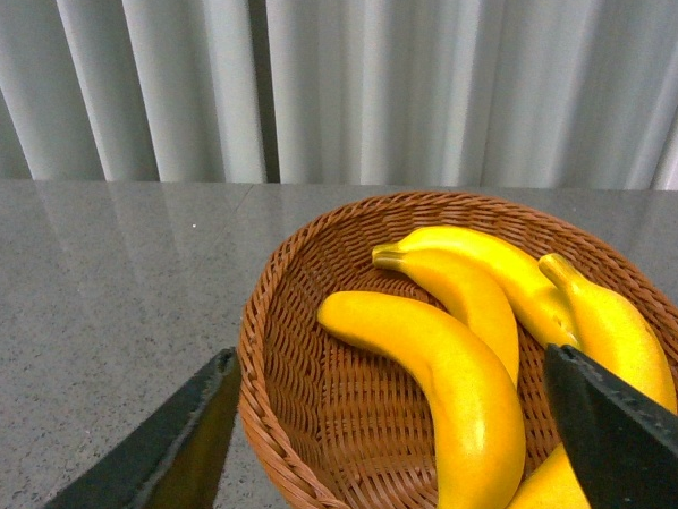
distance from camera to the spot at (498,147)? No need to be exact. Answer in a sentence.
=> Along the camera's viewing axis, the spot at (498,147) is 0.63 meters out.
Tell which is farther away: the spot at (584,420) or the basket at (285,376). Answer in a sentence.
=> Checking the spot at (584,420) against the basket at (285,376), the farther from the camera turns out to be the basket at (285,376).
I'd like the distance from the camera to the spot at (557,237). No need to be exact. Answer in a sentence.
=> From where the picture was taken, the spot at (557,237) is about 0.36 meters away.
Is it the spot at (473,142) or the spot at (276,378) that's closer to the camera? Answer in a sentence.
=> Looking at the spot at (473,142) and the spot at (276,378), what sits nearer the lens is the spot at (276,378).
